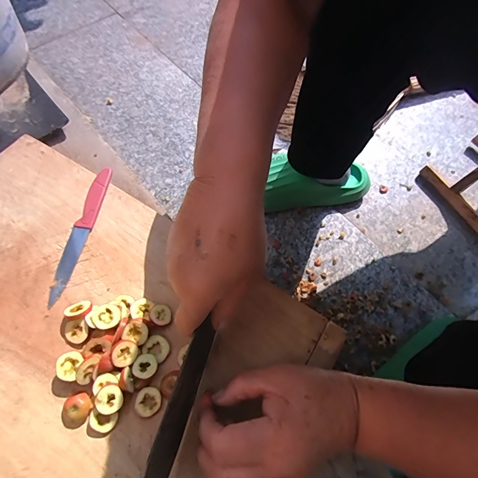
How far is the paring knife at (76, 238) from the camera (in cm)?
36.3
